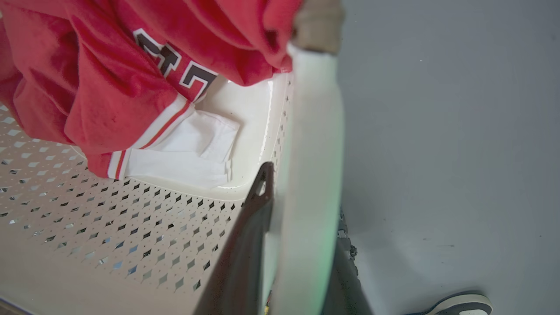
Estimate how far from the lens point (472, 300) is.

Maybe 47.9 centimeters.

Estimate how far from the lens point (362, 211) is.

Maybe 49.3 centimeters.

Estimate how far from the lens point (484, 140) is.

Maybe 41.0 centimeters.

